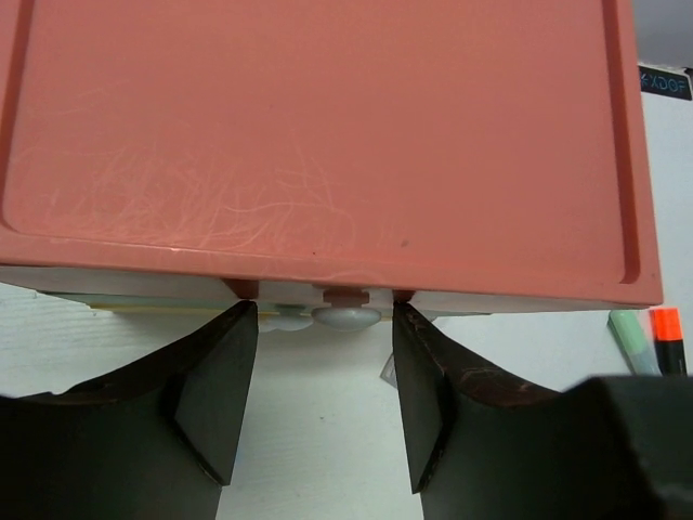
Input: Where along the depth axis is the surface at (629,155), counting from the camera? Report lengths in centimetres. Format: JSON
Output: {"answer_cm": 12.9}
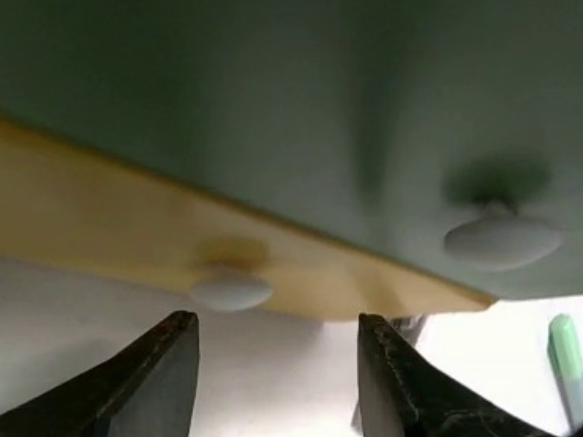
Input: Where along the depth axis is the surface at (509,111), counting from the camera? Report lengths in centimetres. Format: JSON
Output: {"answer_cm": 8.4}
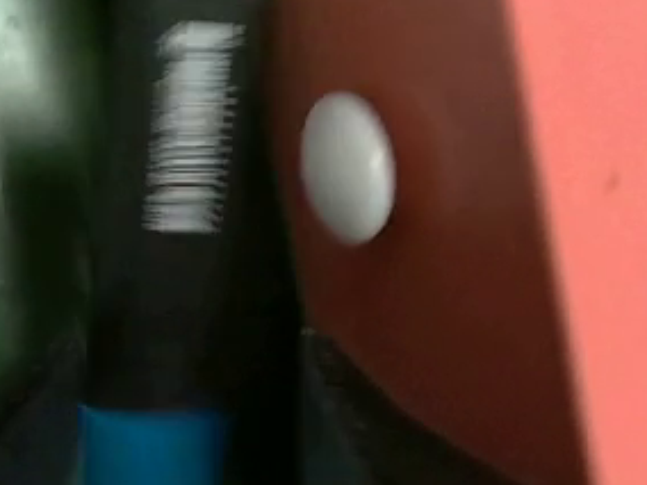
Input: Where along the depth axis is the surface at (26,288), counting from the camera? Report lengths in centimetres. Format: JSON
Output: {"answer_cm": 21.2}
